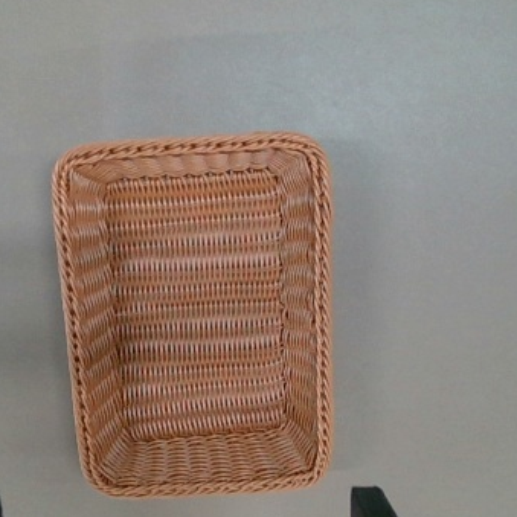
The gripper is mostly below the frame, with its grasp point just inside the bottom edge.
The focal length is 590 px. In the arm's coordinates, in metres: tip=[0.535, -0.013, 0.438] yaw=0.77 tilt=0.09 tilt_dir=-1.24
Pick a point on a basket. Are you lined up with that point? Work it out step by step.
Basket: at (194, 250)
Going straight down, the gripper lands at: (217, 260)
Offset right in the image ≈ -0.023 m
Offset up in the image ≈ 0.010 m
Image right, in the arm's axes = (cos(yaw), sin(yaw)) = (cos(0.77), sin(0.77)) = (0.718, 0.696)
Image up, in the arm's axes = (-sin(yaw), cos(yaw)) = (-0.696, 0.718)
Move = offset right × image right + offset up × image up = -0.023 × (0.718, 0.696) + 0.010 × (-0.696, 0.718) = (-0.023, -0.009) m
Goal = tip + move = (0.535, -0.013) + (-0.023, -0.009) = (0.512, -0.022) m
Distance to move = √((-0.023)² + (-0.009)²) = 0.025 m
Lined up (within 0.02 m)? 0.025 ≥ 0.02, so no
